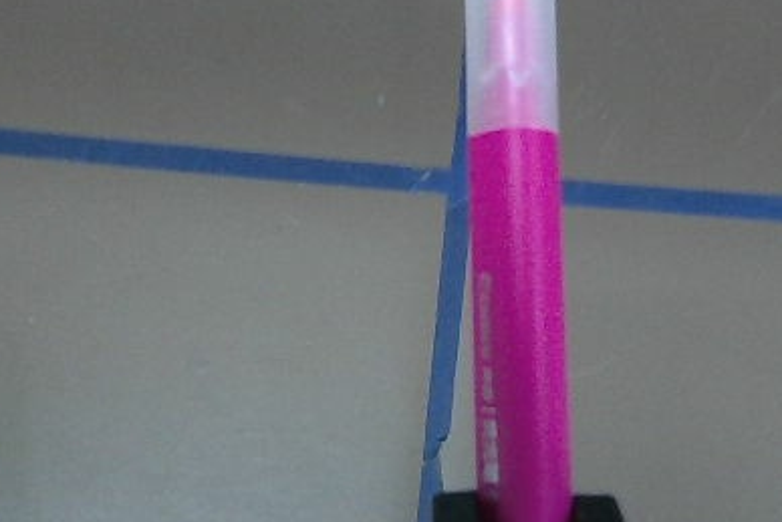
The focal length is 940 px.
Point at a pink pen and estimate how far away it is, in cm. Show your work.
Location: (512, 79)
Edges: (474, 309), (563, 306)
Span in the image = √((563 − 474)² + (309 − 306)²) = 89 px
Actual span ≈ 1.4 cm
Distance from the camera = focal length × actual span / span in the image = 940 × 1.4 / 89 = 14.8 cm
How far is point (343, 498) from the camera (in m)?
0.38
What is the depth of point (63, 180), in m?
0.35
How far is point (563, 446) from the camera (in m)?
0.15
